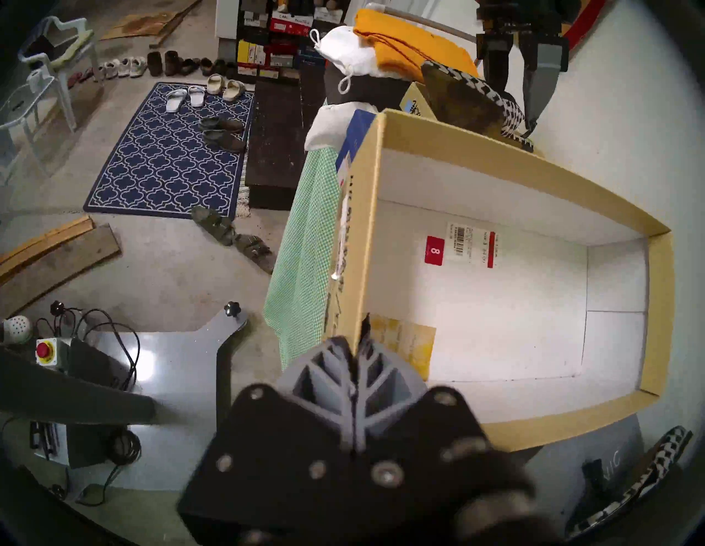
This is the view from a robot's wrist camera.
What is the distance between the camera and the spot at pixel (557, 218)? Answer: 0.210 m.
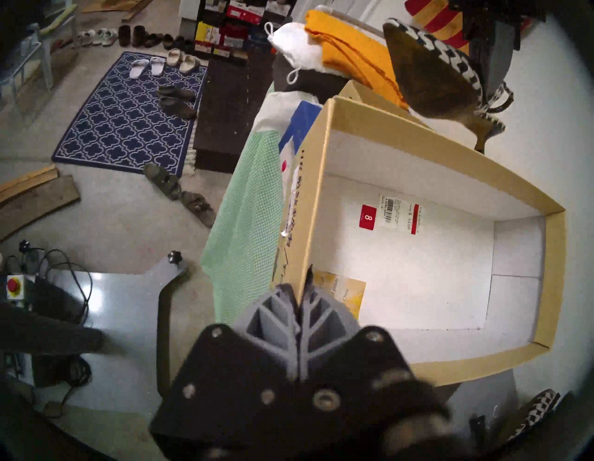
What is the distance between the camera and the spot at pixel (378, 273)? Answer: 0.228 m.
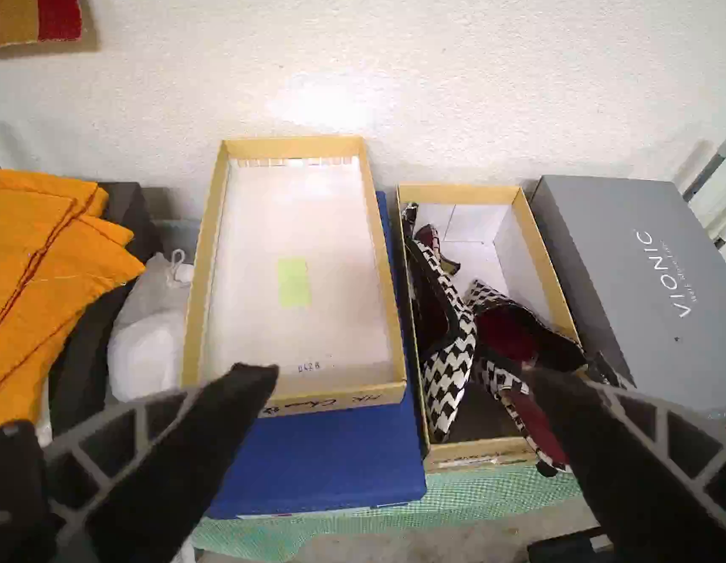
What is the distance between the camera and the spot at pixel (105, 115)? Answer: 0.412 m.
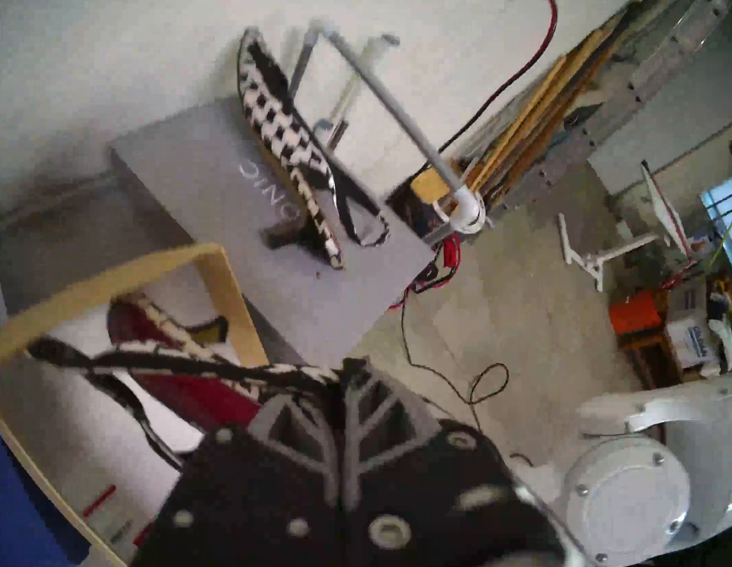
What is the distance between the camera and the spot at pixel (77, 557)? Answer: 0.155 m.
